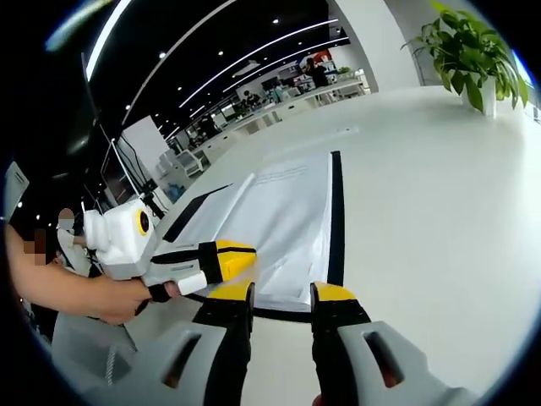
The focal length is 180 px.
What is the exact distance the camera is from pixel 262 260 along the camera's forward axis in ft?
0.63

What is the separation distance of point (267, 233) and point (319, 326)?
16.7 cm

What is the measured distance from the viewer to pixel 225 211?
34.5 centimetres

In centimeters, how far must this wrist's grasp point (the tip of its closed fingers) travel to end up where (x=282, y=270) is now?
4.2

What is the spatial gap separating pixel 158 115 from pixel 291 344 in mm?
6046

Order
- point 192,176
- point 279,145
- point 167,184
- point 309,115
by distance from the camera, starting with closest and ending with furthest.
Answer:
point 279,145 → point 309,115 → point 192,176 → point 167,184

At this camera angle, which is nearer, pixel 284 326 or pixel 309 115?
pixel 284 326

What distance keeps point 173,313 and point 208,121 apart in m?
5.01

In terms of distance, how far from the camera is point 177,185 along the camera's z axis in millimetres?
3562

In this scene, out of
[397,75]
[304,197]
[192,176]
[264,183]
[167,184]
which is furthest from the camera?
[167,184]

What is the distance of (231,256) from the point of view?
188 mm

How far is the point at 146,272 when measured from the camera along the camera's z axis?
0.450ft

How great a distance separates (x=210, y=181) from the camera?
639mm

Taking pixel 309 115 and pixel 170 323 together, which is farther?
pixel 309 115

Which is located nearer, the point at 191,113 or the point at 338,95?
the point at 338,95

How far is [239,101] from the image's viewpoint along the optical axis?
4.94m

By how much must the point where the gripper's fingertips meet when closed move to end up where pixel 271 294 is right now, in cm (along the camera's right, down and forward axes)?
(-0.9, 1.9, 2.5)

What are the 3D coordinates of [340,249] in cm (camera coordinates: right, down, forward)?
(6.3, 4.4, 17.0)

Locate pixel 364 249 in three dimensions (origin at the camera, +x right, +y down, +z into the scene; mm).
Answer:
(85, 42, 156)

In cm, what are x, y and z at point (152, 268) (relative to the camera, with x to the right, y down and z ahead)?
(-13.2, 6.5, 14.7)

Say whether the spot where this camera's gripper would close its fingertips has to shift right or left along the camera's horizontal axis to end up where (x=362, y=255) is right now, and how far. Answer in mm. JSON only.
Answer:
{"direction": "right", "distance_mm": 77}

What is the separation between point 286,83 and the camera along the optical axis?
4177 mm

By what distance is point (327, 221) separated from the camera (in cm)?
19.9

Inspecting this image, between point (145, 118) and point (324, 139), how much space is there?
17.214 feet

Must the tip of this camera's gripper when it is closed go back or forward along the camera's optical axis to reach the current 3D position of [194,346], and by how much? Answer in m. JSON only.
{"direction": "back", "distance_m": 0.080}

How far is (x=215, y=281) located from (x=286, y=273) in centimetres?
7.6

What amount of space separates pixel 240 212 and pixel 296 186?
0.11 m
